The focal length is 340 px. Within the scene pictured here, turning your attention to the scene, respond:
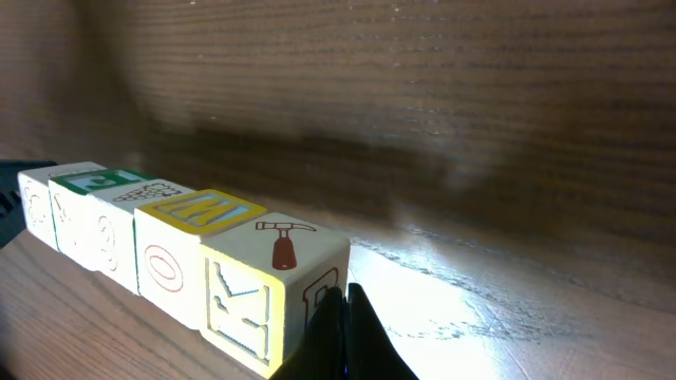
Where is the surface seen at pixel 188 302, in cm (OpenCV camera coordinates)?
(-4.2, 3.2, 9.7)

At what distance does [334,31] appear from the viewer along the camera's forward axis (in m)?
0.136

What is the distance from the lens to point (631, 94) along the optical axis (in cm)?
9.8

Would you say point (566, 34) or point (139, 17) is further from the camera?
point (139, 17)

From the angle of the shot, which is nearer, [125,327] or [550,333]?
[550,333]

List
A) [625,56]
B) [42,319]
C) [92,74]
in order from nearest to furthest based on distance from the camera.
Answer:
[625,56], [92,74], [42,319]

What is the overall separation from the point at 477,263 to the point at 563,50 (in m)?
0.073

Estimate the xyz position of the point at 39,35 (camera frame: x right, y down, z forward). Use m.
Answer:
(-0.201, -0.105, 0.232)

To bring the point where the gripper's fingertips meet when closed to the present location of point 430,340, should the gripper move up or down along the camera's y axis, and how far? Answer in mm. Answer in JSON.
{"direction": "down", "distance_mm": 23}

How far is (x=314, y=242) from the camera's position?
0.318ft

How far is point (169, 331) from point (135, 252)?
4.56 inches

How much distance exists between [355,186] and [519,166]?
59 mm

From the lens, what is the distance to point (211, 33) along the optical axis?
0.164 m

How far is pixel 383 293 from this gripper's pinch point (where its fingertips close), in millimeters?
48

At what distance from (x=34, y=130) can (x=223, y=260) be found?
256 millimetres

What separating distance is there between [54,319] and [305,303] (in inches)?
10.99

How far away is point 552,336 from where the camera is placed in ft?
0.367

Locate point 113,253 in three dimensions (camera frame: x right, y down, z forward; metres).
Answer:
(-0.076, 0.022, 0.117)

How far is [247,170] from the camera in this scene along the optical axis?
6.39 inches

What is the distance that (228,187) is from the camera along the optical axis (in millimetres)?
169

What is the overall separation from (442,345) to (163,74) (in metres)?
0.187

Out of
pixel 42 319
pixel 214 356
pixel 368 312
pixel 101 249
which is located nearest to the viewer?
pixel 368 312

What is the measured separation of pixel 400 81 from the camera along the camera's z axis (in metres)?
0.126

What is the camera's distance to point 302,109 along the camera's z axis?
5.75 inches

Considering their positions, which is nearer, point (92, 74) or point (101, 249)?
point (101, 249)

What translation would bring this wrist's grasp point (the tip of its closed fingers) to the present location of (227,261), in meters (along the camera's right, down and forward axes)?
(-0.027, -0.016, -0.009)

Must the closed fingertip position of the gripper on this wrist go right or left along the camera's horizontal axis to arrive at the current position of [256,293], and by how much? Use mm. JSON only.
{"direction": "left", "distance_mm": 19}
